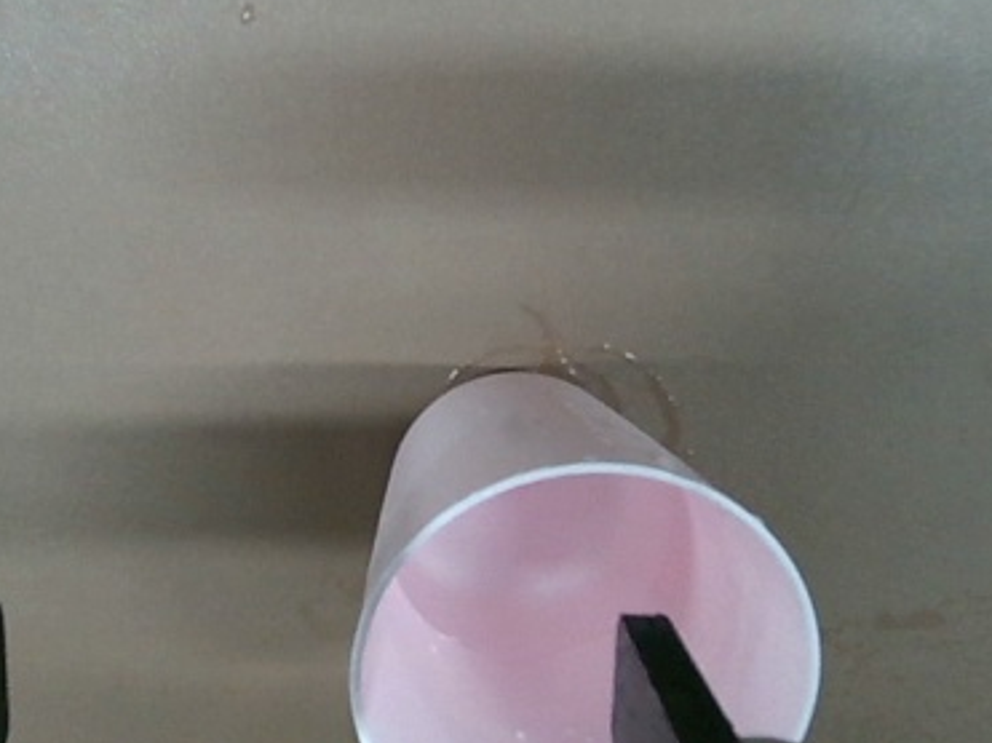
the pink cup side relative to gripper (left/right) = right
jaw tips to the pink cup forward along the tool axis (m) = 0.086
